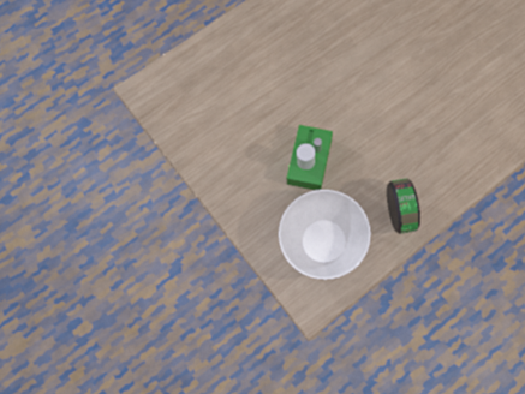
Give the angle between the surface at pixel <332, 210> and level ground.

51°.

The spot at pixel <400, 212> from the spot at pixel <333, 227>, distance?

12 centimetres.

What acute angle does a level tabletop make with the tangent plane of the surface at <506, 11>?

0°.

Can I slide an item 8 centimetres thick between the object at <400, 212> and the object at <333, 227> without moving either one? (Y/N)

N.

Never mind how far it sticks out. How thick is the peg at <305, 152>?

3 centimetres.

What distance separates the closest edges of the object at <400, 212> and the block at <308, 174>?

10 centimetres.

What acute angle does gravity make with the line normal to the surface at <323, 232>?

0°.

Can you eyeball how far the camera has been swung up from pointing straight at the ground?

18°.

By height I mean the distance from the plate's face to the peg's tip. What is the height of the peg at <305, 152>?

4 centimetres.

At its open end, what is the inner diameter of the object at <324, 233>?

14 centimetres.

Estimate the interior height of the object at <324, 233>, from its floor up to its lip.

5 centimetres.

